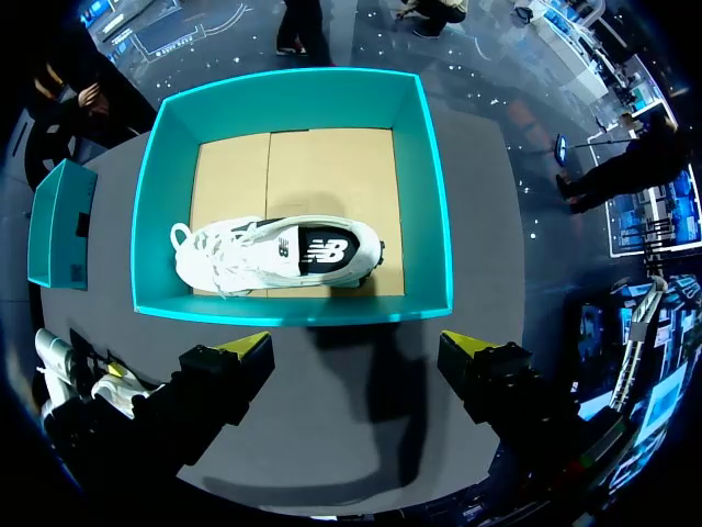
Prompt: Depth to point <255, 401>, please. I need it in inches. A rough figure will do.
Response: about 12 inches

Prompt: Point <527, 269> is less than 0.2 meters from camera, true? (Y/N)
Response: N

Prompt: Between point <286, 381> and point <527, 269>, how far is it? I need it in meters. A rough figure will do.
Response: about 0.51 meters

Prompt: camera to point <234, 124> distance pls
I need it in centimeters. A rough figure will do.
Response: about 30 centimeters

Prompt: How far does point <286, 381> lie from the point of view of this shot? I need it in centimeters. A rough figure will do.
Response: about 32 centimeters

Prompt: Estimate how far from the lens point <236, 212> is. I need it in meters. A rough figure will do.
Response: about 0.33 meters

